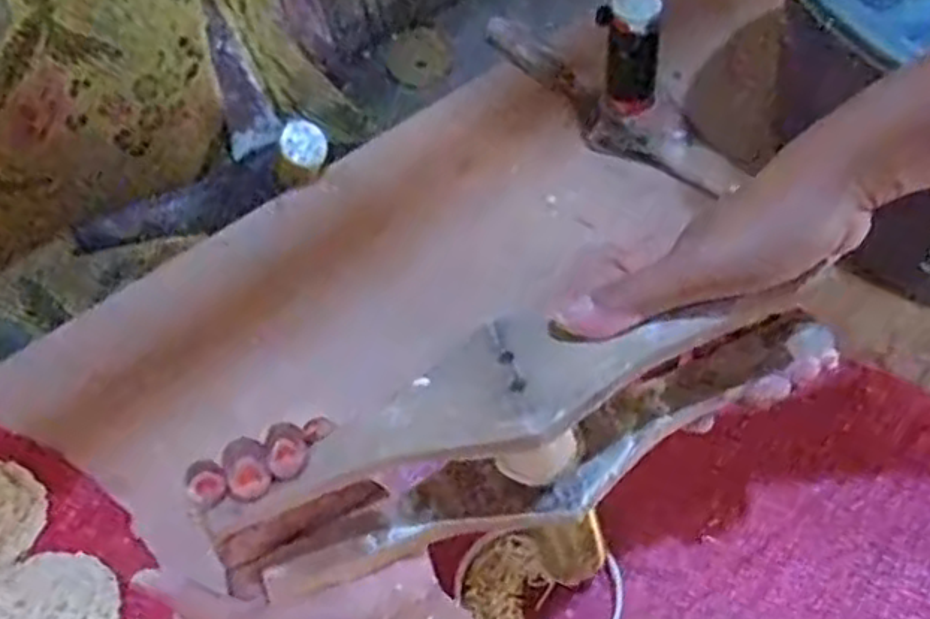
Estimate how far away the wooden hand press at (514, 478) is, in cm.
38.5
